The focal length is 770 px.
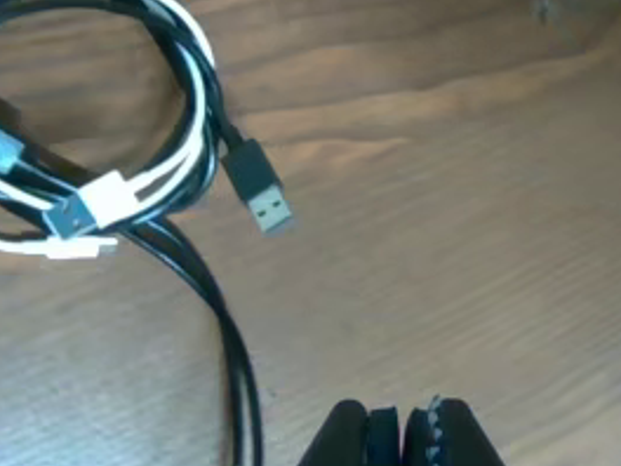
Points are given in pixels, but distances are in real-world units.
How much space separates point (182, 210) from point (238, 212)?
0.92 inches

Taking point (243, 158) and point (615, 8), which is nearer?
point (243, 158)

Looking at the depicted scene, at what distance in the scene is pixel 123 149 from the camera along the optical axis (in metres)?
0.304

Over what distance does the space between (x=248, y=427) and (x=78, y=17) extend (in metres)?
0.174

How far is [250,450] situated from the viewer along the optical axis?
0.320 metres

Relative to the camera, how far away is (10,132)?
0.289 m

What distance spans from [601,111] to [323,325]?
0.646 ft

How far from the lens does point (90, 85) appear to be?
300 mm

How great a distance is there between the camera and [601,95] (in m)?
0.400

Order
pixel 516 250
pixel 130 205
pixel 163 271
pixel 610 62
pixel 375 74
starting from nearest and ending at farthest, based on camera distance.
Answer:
pixel 130 205 → pixel 163 271 → pixel 375 74 → pixel 516 250 → pixel 610 62

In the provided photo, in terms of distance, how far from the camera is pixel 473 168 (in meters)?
0.366

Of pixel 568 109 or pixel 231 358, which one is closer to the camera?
pixel 231 358

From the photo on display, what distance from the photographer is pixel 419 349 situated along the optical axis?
0.352 metres

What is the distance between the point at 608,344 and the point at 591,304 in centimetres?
2.4

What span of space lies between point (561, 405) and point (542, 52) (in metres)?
0.182

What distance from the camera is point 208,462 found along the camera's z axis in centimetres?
31.3

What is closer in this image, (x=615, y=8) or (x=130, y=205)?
(x=130, y=205)

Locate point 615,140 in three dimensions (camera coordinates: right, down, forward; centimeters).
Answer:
(16.8, -5.1, 40.3)

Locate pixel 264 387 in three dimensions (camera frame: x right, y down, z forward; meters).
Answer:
(-0.017, 0.062, 0.323)

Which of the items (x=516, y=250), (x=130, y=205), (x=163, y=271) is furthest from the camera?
(x=516, y=250)

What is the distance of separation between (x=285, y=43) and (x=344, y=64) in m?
0.029

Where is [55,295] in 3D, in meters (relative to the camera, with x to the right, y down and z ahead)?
(-0.092, 0.022, 0.294)

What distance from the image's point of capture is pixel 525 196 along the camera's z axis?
0.378 m
